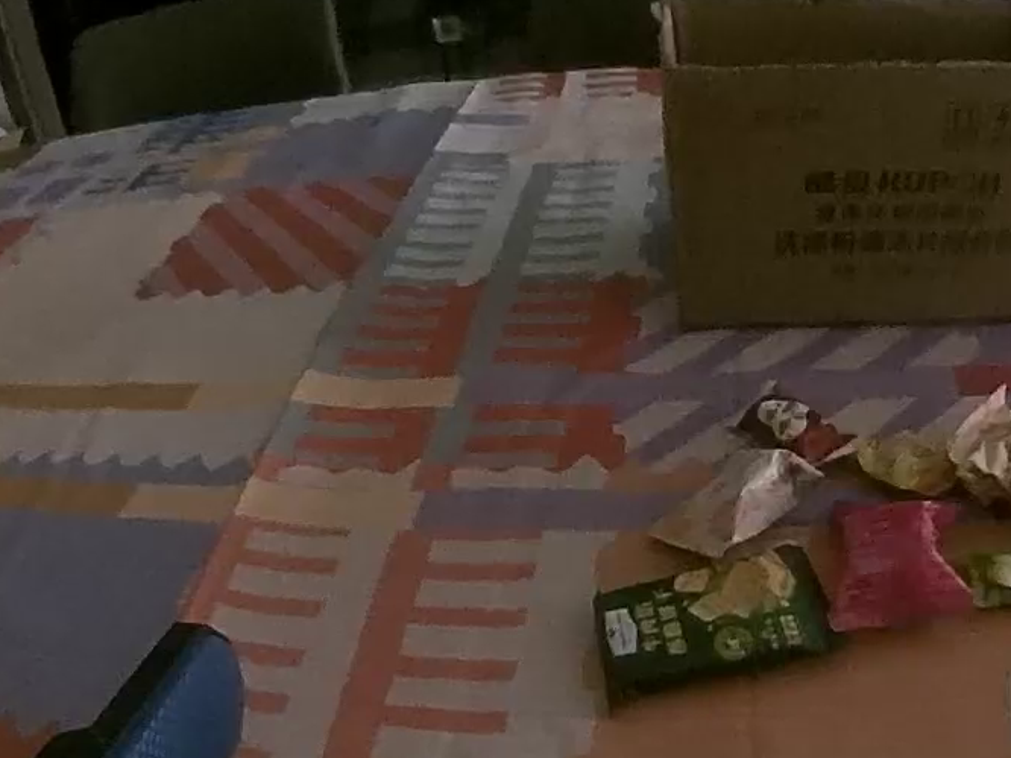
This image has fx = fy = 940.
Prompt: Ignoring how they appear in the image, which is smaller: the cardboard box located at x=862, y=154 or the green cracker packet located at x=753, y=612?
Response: The green cracker packet

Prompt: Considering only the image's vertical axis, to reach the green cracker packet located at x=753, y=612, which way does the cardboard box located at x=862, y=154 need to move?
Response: Down

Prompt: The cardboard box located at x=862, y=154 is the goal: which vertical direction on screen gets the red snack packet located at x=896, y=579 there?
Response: Up

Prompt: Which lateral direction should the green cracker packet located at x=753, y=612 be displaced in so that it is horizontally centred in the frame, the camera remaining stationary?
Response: Left

